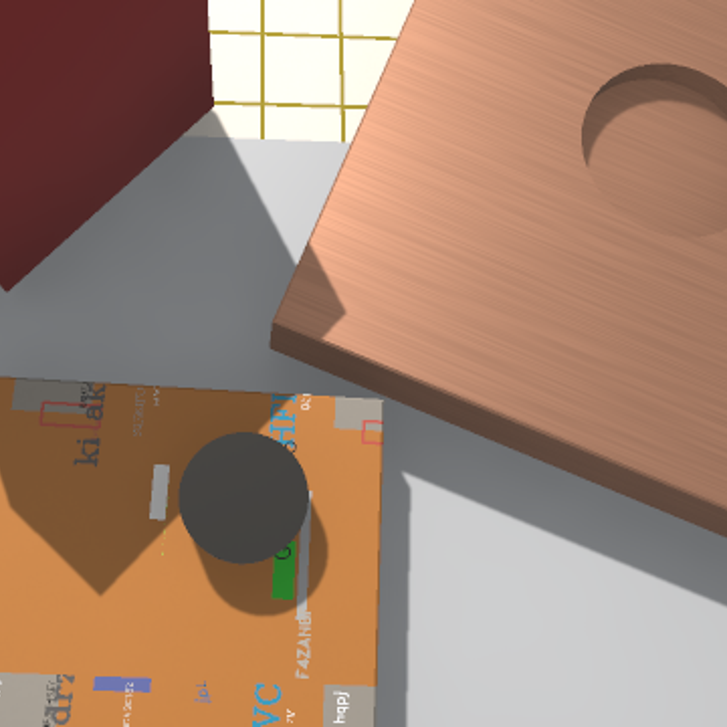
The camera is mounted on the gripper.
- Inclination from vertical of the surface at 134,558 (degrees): 90
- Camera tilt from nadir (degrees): 16
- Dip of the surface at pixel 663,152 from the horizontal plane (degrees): 0
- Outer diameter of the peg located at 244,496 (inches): 0.9
